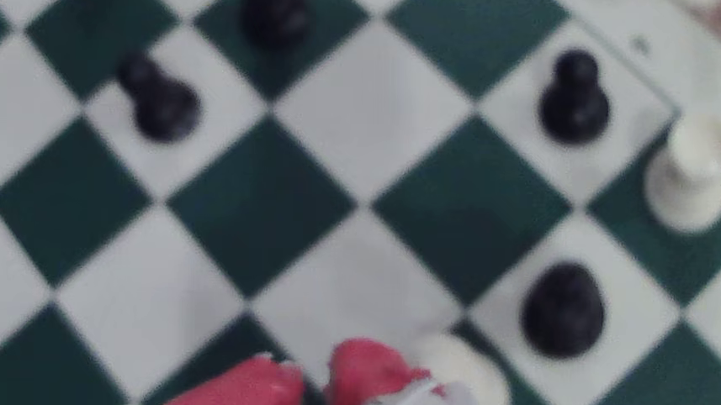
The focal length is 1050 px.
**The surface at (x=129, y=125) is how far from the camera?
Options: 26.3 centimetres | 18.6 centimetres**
26.3 centimetres

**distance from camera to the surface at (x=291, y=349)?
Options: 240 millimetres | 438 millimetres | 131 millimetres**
240 millimetres

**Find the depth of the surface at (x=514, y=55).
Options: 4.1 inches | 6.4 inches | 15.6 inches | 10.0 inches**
10.0 inches

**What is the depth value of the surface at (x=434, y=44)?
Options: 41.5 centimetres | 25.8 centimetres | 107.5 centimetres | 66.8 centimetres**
25.8 centimetres

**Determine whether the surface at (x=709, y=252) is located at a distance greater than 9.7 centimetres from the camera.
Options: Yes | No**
Yes

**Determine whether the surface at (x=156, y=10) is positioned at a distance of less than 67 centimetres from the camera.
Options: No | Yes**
Yes

